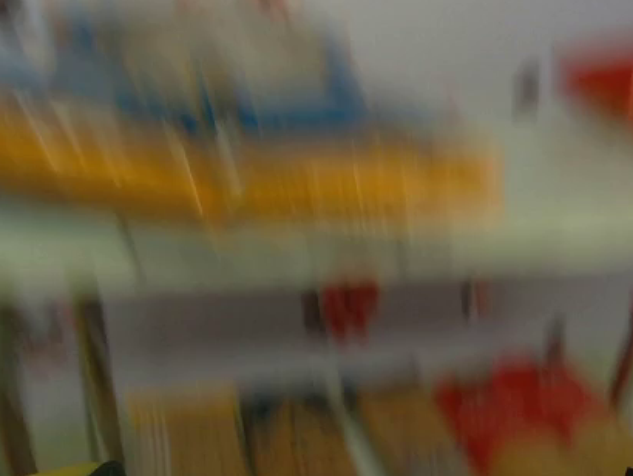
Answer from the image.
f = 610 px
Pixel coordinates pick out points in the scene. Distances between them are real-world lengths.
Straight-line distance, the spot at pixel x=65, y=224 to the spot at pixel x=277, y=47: 132 mm.
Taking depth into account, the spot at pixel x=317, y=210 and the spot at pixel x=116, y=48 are 155 mm apart.
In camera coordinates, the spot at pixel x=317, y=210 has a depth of 199 mm.
